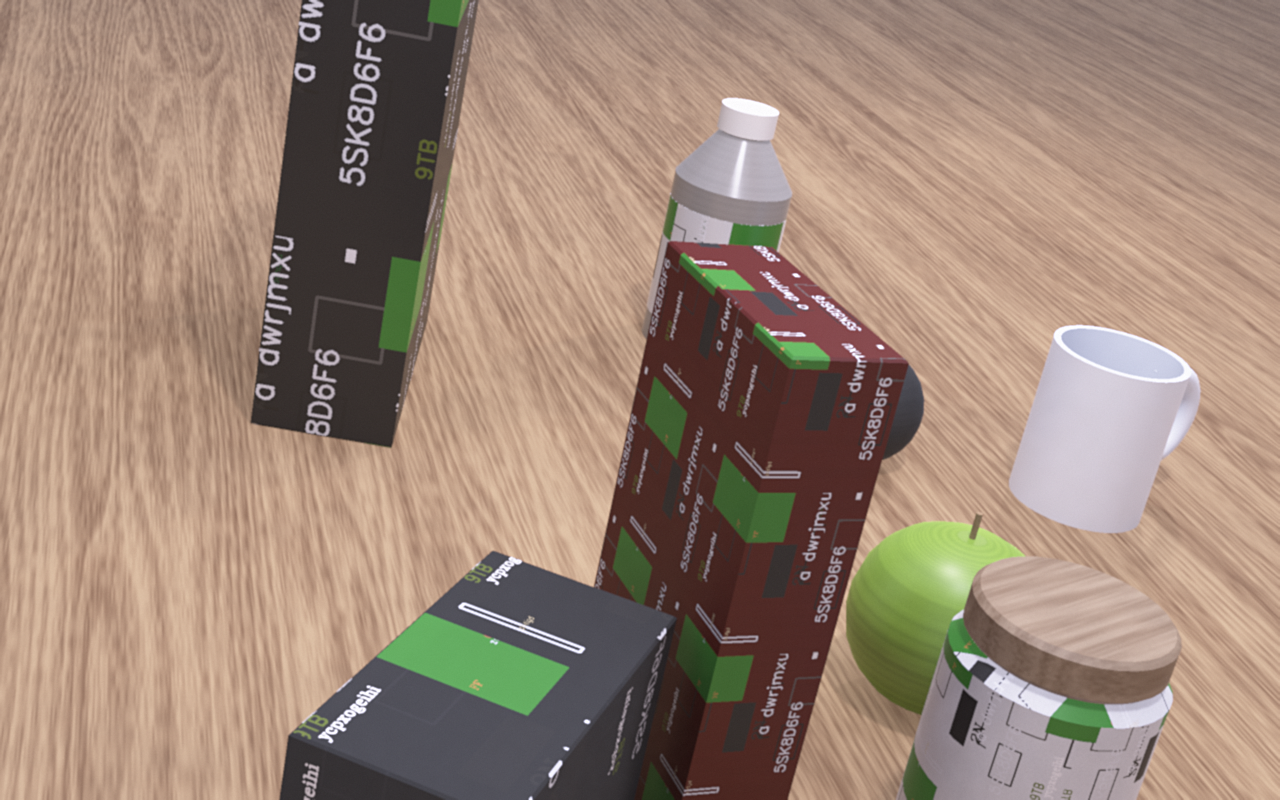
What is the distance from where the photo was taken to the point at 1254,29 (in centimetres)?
261.2

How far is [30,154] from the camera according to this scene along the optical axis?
1028mm

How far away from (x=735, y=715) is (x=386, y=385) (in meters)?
0.285

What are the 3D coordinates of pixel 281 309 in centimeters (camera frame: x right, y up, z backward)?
(-15.1, 3.8, -74.2)

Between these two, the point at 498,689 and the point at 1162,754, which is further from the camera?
the point at 1162,754

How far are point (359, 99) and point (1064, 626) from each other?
13.93 inches

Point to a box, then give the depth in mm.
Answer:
[744,508], 502 mm

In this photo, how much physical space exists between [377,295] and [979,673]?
1.064 feet

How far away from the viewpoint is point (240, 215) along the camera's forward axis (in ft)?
3.293

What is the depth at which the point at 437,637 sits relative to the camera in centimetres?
49.3

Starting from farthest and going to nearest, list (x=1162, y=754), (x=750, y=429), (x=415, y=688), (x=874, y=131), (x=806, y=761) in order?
(x=874, y=131), (x=1162, y=754), (x=806, y=761), (x=750, y=429), (x=415, y=688)

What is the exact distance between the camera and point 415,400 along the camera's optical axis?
820 mm

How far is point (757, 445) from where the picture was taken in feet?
1.626

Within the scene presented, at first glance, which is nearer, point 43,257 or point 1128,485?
point 1128,485

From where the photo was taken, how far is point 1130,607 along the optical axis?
54.7 centimetres

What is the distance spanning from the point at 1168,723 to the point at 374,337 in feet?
1.173

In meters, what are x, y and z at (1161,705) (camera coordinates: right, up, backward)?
(0.157, -0.092, -0.532)

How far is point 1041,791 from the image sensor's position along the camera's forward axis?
52.6 cm
